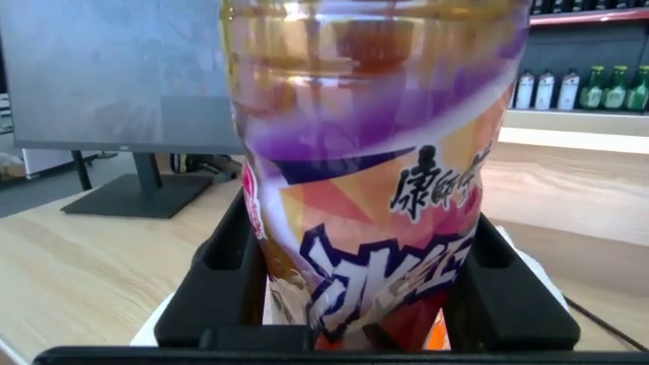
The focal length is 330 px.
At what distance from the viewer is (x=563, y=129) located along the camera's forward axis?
40.0 cm

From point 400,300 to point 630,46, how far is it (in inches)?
87.44

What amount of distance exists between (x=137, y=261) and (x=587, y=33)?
84.17 inches

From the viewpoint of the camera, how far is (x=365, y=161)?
6.0 centimetres

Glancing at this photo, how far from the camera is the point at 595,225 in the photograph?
49.9 centimetres

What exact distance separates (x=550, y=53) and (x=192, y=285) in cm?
220.9

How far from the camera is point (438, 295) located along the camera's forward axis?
0.277ft

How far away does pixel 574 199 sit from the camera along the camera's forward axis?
499 mm

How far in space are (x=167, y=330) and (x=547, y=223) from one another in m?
0.608

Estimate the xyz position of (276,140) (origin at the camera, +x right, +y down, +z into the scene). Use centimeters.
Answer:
(-0.9, -0.8, 6.3)

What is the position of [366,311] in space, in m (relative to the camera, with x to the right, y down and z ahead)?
(0.010, 0.030, 0.079)

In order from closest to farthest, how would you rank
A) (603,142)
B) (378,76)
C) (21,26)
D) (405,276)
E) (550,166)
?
1. (378,76)
2. (405,276)
3. (603,142)
4. (550,166)
5. (21,26)

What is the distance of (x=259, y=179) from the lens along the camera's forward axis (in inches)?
2.84

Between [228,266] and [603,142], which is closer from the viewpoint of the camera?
[228,266]

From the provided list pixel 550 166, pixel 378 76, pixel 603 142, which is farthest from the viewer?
pixel 550 166

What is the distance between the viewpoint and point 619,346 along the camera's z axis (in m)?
0.317

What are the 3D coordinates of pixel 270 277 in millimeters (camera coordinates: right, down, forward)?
(-15, 26, 93)

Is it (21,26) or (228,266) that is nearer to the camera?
(228,266)

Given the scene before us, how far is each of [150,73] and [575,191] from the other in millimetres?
732

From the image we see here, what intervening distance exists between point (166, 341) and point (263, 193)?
0.034 meters

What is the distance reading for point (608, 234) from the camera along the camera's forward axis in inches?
19.44

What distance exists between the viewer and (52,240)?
1.808ft

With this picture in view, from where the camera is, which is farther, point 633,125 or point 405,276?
point 633,125
